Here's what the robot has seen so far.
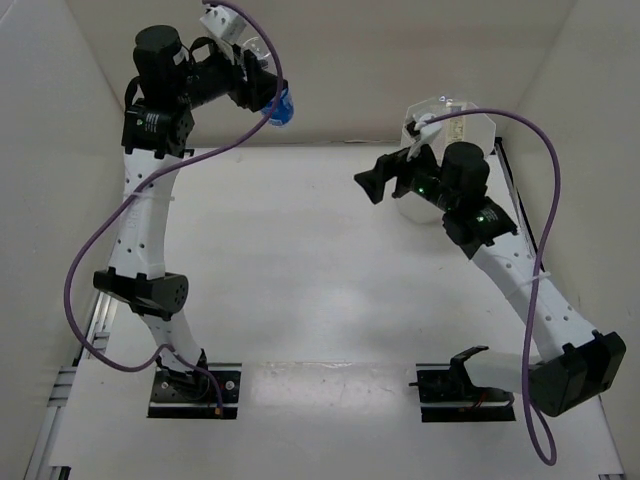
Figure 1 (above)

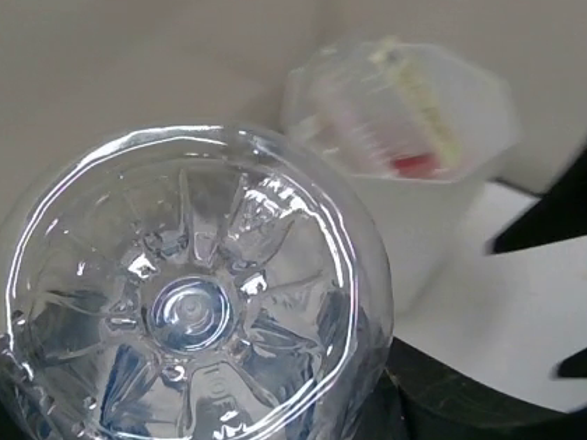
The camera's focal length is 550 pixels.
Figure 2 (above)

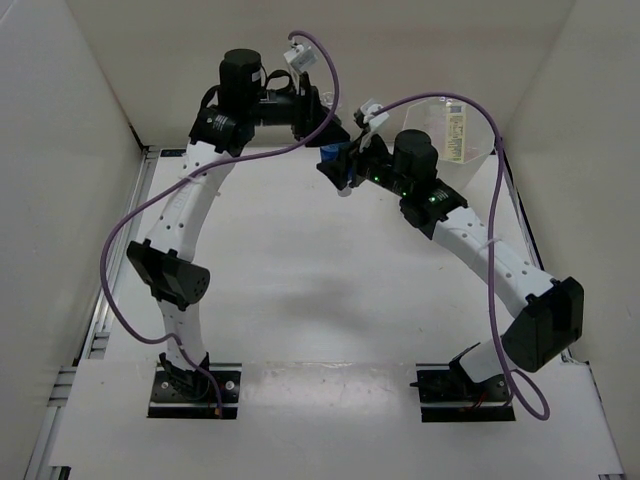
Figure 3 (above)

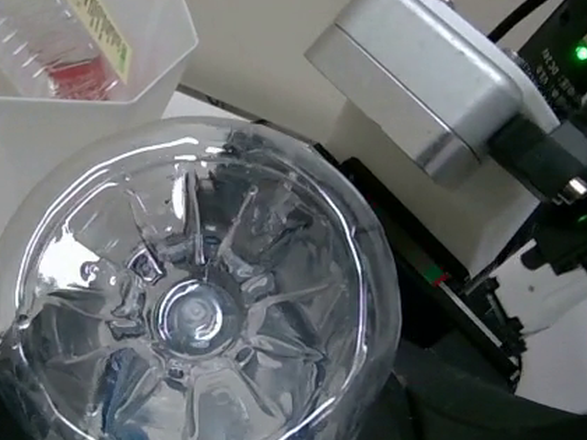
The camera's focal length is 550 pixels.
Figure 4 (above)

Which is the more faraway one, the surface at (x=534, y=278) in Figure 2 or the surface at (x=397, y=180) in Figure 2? The surface at (x=534, y=278) in Figure 2
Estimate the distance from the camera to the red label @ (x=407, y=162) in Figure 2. 56.0 centimetres
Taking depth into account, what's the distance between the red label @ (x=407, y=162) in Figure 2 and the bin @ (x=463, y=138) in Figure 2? 9.0 centimetres
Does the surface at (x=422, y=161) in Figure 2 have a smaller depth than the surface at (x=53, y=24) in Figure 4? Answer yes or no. No
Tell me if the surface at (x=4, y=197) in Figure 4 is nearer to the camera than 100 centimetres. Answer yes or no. Yes
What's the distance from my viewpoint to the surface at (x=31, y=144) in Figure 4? 34.9 centimetres
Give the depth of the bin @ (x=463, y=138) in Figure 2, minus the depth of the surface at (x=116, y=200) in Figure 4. 51.3 centimetres
